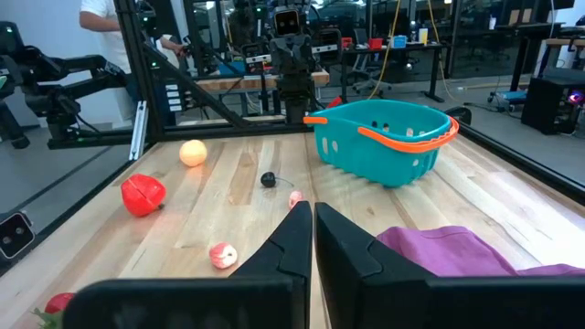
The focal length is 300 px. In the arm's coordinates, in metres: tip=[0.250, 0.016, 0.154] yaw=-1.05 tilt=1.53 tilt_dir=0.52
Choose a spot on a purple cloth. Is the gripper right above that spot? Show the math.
Purple cloth: pixel (445, 249)
Going straight down, the gripper lands: below the image
Offset right in the image ~ 0.143 m
Offset up in the image ~ 0.162 m
Image right, in the arm's axes = (cos(yaw), sin(yaw)) = (cos(-1.05), sin(-1.05)) = (0.498, -0.867)
Image up, in the arm's axes = (-sin(yaw), cos(yaw)) = (0.867, 0.498)
Move = offset right * image right + offset up * image up = 0.143 * (0.498, -0.867) + 0.162 * (0.867, 0.498) = (0.212, -0.043) m
Goal = tip + move = (0.250, 0.016) + (0.212, -0.043) = (0.462, -0.027) m
Distance to move = sqrt(0.212**2 + (-0.043)**2) = 0.216 m
Lined up (within 0.02 m)? 0.216 >= 0.02, so no
